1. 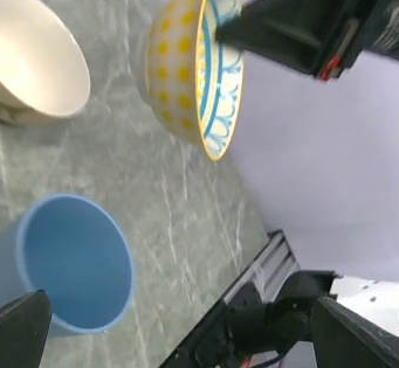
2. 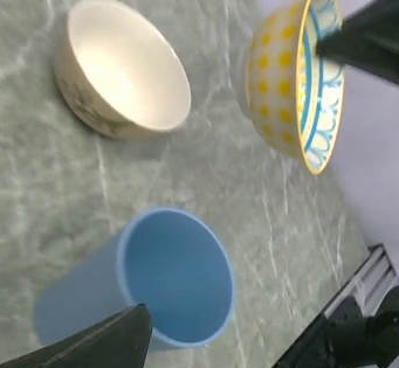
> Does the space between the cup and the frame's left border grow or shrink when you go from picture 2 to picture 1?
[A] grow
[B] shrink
B
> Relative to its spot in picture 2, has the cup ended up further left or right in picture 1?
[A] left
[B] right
A
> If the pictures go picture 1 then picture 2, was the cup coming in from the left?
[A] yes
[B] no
A
